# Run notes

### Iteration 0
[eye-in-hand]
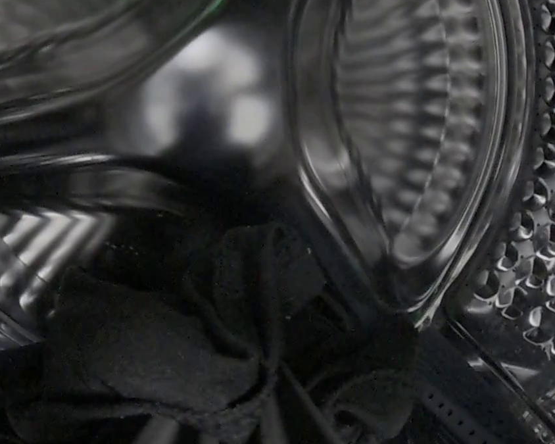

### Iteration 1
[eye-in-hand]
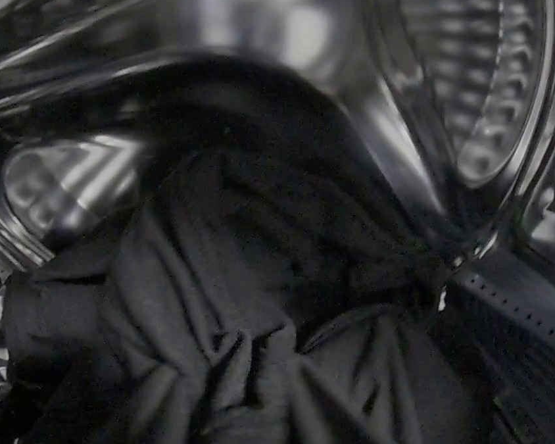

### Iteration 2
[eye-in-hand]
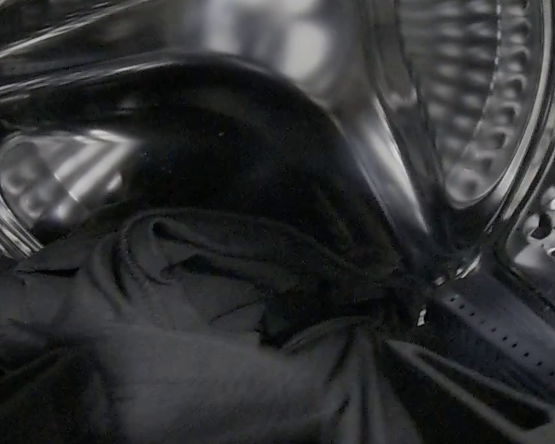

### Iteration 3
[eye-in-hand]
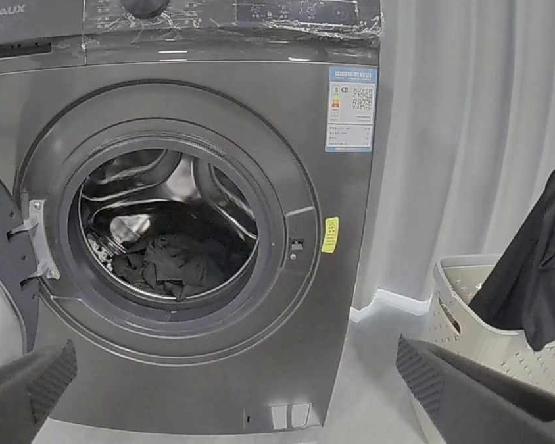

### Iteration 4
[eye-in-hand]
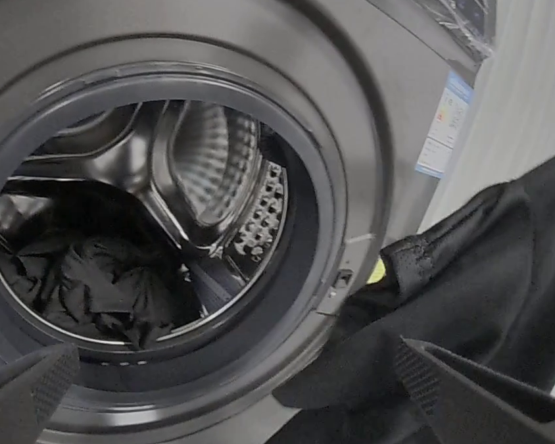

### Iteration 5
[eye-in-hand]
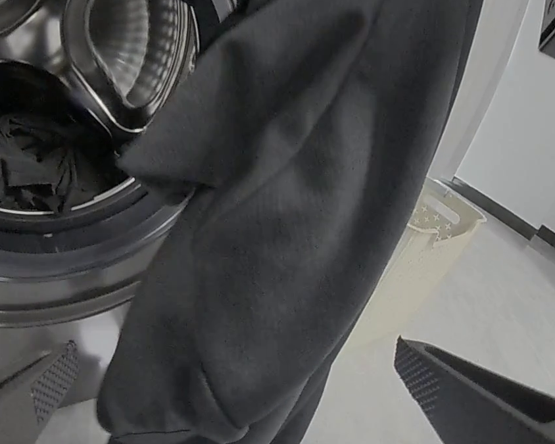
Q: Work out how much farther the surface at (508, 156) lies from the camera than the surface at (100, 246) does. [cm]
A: The surface at (508, 156) is farther by 178.0 centimeters.
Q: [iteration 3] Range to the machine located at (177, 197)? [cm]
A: Maybe 75.4 centimeters.
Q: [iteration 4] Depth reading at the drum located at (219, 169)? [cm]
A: The depth is 59.1 centimeters.
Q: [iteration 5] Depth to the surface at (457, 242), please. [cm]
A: The depth is 74.5 centimeters.
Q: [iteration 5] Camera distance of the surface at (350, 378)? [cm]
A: 71.8 centimeters from the camera.
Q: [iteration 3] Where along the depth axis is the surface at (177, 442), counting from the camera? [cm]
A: I'd say 65.1 centimeters.
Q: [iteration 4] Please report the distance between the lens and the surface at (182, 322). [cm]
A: I'd say 45.2 centimeters.
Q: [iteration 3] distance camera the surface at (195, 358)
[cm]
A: About 57.1 centimeters.
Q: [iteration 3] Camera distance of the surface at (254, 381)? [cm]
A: Roughly 60.8 centimeters.
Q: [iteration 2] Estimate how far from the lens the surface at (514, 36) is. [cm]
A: Depth: 22.0 centimeters.
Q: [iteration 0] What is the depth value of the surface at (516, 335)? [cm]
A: 20.4 centimeters from the camera.
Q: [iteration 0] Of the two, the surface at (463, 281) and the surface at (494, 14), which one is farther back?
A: The surface at (463, 281).
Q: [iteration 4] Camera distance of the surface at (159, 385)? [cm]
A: Maybe 33.4 centimeters.
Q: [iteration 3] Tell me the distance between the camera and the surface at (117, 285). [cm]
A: I'd say 56.5 centimeters.
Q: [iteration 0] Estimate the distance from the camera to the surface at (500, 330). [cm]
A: About 21.6 centimeters from the camera.
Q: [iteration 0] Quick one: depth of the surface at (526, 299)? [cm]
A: 20.8 centimeters.
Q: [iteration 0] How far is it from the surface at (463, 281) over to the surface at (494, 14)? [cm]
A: It's about 20.3 centimeters.
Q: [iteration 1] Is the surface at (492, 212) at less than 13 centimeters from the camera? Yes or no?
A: no
